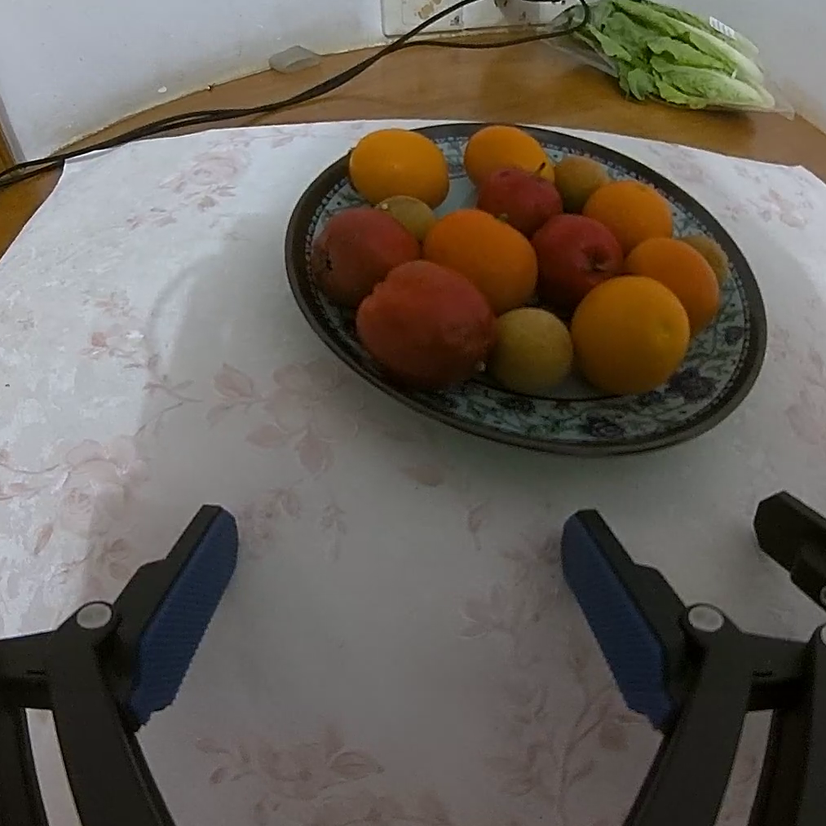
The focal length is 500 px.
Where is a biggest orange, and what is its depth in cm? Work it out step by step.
Pixel: (479, 245)
Edges: (440, 219), (532, 293)
Size in pixels = √((532 - 440)² + (293 - 219)²) = 118 px
Physical size ≈ 3.4 cm
Depth = focal length × physical size / size in pixels = 500 × 3.4 / 118 = 14.4 cm
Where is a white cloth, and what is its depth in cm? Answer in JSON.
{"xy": [397, 701], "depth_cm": 9.5}
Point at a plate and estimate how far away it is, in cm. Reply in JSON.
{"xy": [578, 421], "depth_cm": 12.8}
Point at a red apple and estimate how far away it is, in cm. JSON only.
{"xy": [578, 252], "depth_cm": 14.1}
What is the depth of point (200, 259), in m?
0.183
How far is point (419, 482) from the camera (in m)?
0.128
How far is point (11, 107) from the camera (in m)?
0.240
